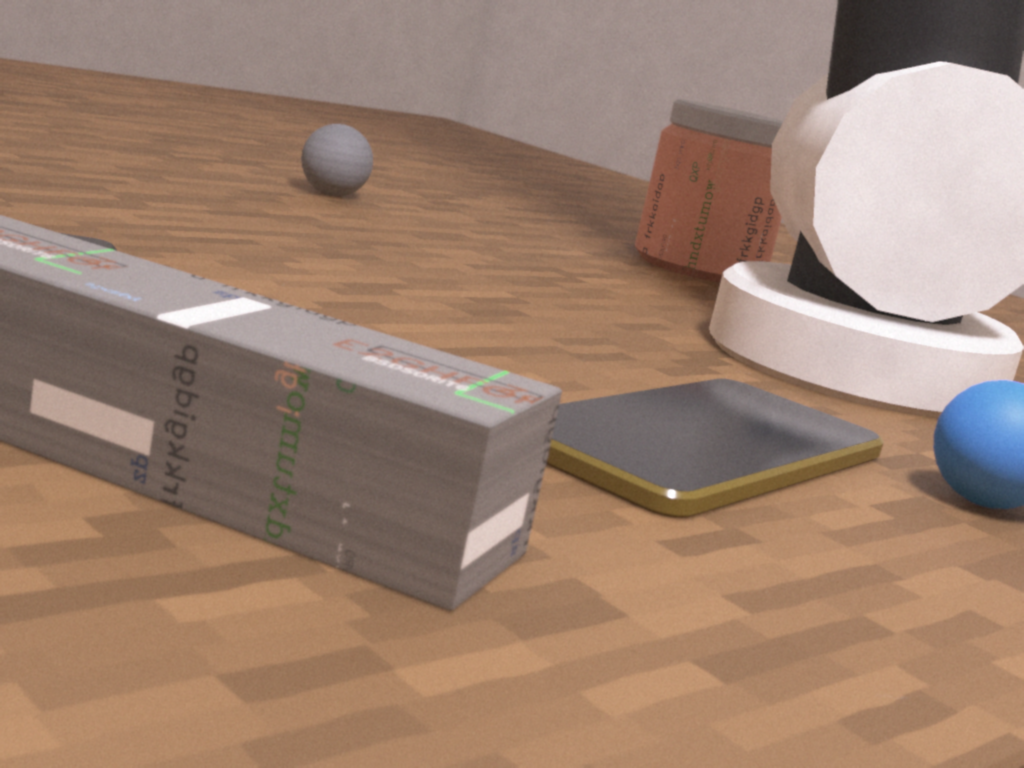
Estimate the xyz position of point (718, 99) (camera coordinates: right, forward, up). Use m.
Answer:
(0.575, 3.737, 0.792)

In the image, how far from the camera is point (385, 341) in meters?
0.327

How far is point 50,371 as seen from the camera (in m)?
0.322

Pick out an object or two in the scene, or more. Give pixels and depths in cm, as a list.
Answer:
- phone [701,445]: 42.6 cm

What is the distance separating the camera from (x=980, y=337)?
576mm

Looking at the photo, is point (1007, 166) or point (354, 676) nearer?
point (354, 676)

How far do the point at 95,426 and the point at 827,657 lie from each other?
0.180 metres

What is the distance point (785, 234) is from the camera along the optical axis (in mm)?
1100

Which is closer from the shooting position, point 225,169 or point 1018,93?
point 1018,93

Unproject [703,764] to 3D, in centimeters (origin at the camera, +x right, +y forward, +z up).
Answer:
(3.6, 25.1, -7.1)

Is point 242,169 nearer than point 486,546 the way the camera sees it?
No

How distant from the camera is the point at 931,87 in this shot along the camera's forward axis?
0.538 metres

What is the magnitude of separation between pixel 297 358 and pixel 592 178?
0.938 meters

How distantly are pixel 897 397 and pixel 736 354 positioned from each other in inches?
2.89

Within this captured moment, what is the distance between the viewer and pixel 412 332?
525mm

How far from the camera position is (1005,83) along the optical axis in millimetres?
537

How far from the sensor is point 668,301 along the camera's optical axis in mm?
702

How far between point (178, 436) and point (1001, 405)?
0.268 m
